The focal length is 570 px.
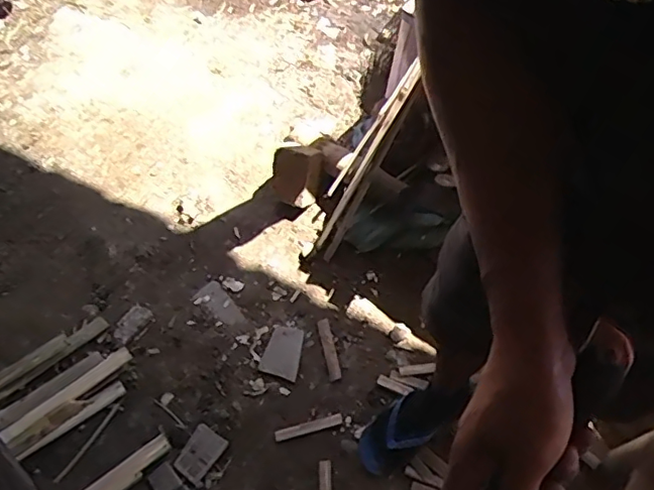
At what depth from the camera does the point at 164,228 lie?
4.995 feet

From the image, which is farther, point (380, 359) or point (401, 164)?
point (401, 164)

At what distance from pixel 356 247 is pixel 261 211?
28.5 cm

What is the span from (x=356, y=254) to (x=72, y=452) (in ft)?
2.51

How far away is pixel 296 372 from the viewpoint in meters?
1.27

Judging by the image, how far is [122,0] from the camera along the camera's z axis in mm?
2068

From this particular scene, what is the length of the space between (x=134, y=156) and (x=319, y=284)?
0.68 m

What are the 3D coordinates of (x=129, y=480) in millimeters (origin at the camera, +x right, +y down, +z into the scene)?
(-398, 475, 1150)

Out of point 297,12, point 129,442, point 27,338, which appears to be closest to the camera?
point 129,442

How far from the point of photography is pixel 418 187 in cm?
136.6

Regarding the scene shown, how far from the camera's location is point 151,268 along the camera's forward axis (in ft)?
4.80

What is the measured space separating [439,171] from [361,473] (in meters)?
0.71

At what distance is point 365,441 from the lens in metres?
1.18

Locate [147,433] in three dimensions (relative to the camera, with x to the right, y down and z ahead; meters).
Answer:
(-0.383, 0.402, 1.220)

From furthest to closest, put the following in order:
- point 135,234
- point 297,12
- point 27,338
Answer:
point 297,12, point 135,234, point 27,338

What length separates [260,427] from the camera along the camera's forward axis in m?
1.22

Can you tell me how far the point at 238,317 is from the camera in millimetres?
1371

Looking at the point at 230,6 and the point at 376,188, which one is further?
the point at 230,6

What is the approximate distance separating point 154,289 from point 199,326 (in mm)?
158

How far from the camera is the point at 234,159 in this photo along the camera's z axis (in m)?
1.62

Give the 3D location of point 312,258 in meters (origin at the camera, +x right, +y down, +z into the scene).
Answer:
(-0.037, 0.034, 1.423)

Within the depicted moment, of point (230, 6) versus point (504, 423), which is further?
point (230, 6)

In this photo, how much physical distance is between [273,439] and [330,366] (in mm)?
197
